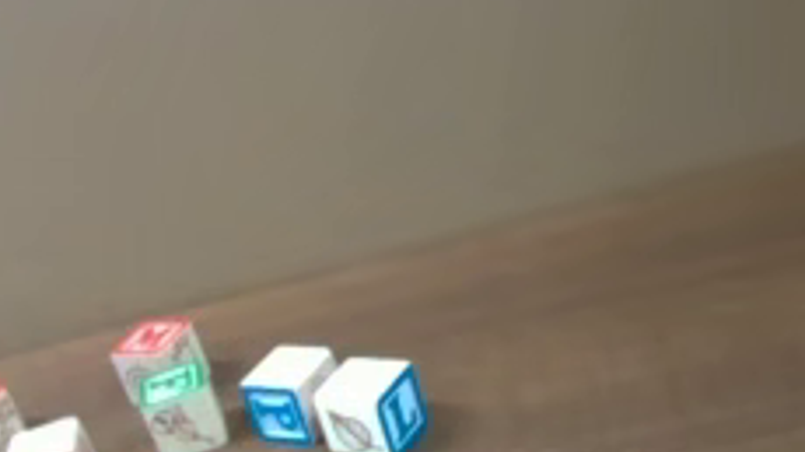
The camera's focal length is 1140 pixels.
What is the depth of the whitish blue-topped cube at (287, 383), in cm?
48.4
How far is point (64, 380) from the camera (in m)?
0.60
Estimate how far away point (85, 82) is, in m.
0.58
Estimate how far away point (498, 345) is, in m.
0.52
